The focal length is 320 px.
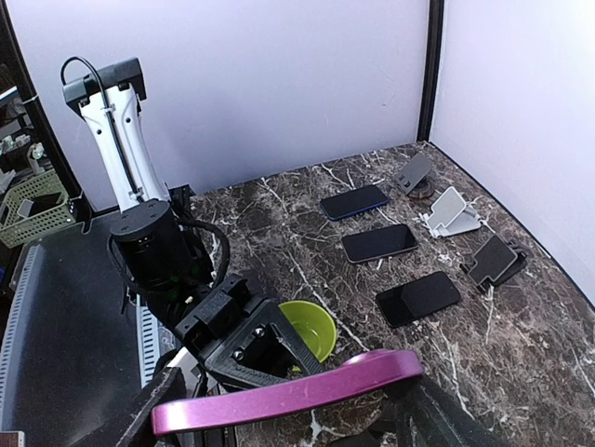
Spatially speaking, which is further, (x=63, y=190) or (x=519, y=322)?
(x=63, y=190)

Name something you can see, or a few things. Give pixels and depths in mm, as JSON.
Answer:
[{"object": "green bowl", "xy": [311, 328], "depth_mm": 475}, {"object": "phone", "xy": [418, 299], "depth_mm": 508}]

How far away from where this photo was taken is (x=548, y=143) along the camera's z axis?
501 mm

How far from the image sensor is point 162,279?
243 millimetres

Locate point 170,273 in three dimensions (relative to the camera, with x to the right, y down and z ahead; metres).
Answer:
(-0.096, 0.040, 0.246)

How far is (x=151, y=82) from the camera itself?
0.613 m

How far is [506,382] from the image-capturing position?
1.237 feet

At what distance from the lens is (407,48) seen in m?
0.736

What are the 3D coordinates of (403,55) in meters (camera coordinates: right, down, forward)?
(0.310, -0.457, 0.745)

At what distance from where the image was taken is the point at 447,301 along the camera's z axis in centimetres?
49.6

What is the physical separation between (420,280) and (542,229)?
35.7cm

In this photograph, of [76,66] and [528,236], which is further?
[528,236]

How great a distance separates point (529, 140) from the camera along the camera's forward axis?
551 mm

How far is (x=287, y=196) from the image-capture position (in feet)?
2.441

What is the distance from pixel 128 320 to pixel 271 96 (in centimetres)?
58.7

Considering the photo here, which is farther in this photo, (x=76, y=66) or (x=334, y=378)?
(x=76, y=66)

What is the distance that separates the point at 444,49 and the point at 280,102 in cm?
48.4

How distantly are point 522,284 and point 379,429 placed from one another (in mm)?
398
